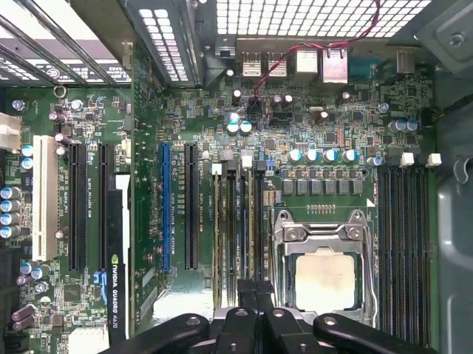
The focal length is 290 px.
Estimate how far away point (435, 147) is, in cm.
22.4
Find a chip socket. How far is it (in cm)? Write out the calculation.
Pixel: (325, 272)
Endpoints: (276, 267), (373, 267)
Apparent span = 373 − 276 = 97 px
Physical span ≈ 7.1 cm
Distance = focal length × physical span ÷ apparent span = 290 × 7.1 ÷ 97 = 21.2 cm
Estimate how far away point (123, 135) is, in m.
0.214
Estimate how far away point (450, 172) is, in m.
0.214
